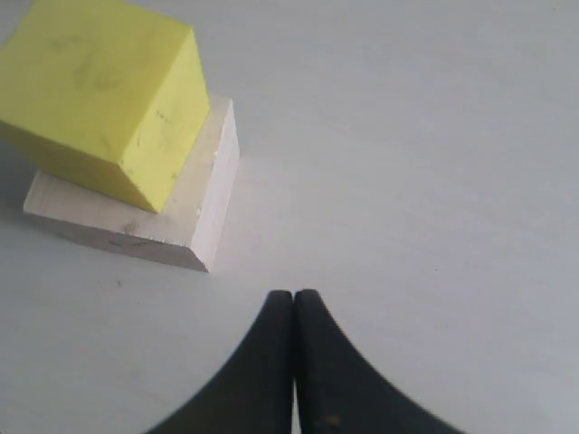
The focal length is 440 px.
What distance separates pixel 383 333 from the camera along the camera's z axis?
0.28 m

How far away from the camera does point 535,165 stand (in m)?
0.32

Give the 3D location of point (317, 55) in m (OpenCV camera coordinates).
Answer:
(0.022, -0.109, 0.339)

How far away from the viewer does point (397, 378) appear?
10.54 inches

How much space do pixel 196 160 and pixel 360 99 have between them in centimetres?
15.4

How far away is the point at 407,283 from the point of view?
286 mm

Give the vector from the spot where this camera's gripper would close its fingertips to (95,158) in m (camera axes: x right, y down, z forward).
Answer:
(-0.070, -0.048, 0.039)

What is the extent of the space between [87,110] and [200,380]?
6.83 inches

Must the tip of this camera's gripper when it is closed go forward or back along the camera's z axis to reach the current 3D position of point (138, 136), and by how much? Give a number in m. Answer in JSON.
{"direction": "forward", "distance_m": 0.043}

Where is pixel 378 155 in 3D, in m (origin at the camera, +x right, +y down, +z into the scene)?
(0.064, -0.031, 0.314)

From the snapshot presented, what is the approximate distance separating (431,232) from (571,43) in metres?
0.20

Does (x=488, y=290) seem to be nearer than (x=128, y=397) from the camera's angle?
No

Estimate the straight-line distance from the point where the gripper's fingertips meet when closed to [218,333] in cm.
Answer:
16.5

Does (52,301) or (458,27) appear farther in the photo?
(458,27)

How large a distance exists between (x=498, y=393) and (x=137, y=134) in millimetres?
250

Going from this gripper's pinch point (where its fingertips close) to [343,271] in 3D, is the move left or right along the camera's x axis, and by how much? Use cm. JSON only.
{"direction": "right", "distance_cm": 3.4}

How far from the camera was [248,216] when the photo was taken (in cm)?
29.6

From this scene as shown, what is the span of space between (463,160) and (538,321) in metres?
0.11

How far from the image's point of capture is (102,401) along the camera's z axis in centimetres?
25.9

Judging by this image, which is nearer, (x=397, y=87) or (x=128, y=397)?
(x=128, y=397)

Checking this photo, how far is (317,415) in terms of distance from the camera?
6.5cm

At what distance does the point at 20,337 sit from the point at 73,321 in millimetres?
31

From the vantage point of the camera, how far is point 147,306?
0.905 feet

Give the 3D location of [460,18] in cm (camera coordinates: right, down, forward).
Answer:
(13.7, -14.4, 35.6)

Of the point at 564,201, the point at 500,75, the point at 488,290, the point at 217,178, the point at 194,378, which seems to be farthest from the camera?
the point at 500,75

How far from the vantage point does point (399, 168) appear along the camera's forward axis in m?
0.31

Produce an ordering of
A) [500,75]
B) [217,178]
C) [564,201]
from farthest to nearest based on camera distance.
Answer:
[500,75] → [564,201] → [217,178]
